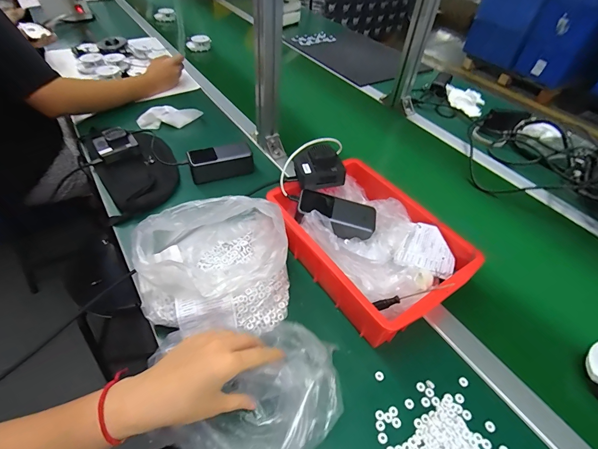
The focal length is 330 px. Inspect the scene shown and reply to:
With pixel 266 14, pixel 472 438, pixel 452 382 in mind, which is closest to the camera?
pixel 472 438

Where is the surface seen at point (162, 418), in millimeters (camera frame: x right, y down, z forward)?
(-131, 187, 313)

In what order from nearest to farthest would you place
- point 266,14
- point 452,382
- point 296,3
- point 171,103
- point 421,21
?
point 452,382, point 266,14, point 421,21, point 171,103, point 296,3

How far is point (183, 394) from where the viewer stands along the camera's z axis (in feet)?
1.050

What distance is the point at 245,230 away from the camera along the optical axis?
1.753 ft

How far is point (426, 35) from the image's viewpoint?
82.5cm

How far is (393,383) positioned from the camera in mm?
429

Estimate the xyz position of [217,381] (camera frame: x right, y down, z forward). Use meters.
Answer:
(-0.084, 0.163, 0.337)

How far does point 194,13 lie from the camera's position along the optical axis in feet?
5.515

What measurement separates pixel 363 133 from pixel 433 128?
0.255m

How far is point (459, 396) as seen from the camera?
1.382 feet

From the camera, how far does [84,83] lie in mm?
760

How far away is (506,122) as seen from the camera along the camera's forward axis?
865mm

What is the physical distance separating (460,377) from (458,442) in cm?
8.3

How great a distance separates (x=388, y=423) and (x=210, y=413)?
213mm

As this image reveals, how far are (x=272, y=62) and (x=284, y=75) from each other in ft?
2.990

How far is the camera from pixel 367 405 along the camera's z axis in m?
0.408

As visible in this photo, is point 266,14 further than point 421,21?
No

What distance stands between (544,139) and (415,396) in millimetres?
828

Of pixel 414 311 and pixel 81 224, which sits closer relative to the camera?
pixel 414 311

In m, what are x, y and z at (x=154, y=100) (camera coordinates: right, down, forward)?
(-0.388, -0.332, 0.875)

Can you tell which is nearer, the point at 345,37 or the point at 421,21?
the point at 421,21

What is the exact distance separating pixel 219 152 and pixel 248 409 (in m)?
0.476
